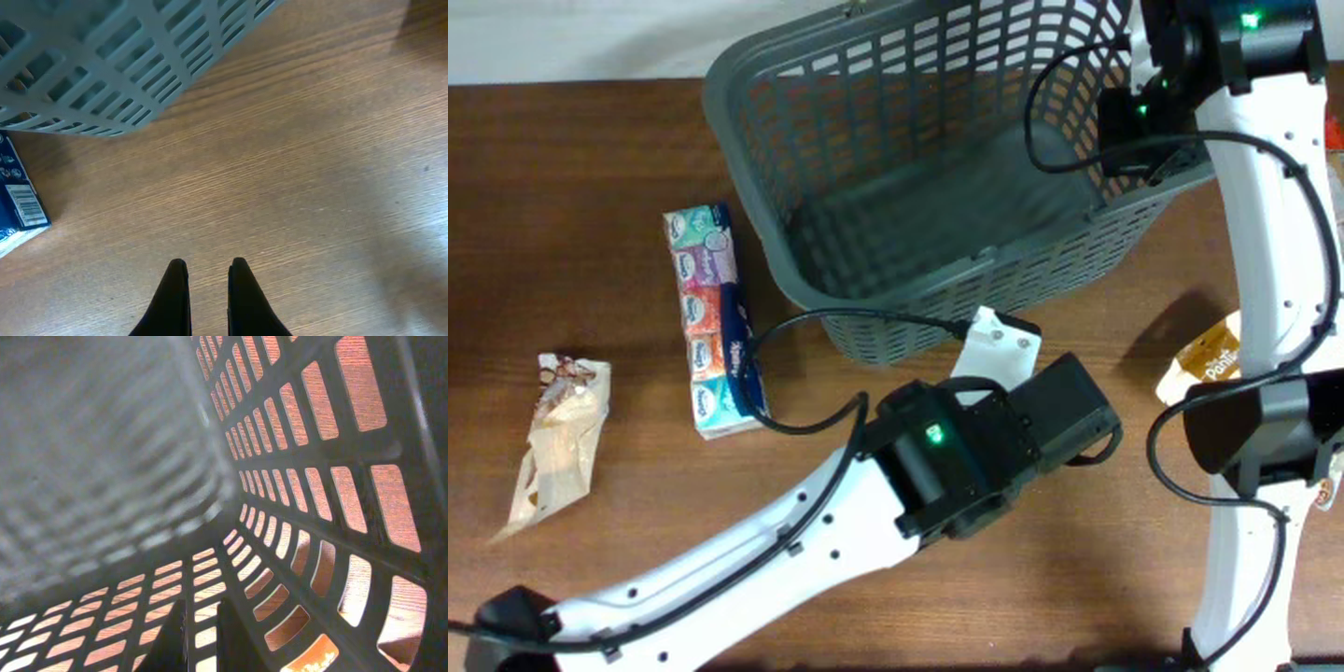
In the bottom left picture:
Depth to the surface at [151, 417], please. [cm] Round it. The depth at the surface at [151, 417] is 27 cm.
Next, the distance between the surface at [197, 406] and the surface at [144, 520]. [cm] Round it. The segment joining the surface at [197, 406] and the surface at [144, 520] has a length of 12 cm.
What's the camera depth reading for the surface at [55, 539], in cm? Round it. The depth at the surface at [55, 539] is 28 cm.
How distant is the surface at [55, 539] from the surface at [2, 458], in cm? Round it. The surface at [2, 458] and the surface at [55, 539] sit about 9 cm from each other.
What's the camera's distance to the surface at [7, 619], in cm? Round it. Seen from the camera, the surface at [7, 619] lies at a depth of 27 cm.
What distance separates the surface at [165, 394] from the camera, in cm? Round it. From where the picture was taken, the surface at [165, 394] is about 27 cm away.
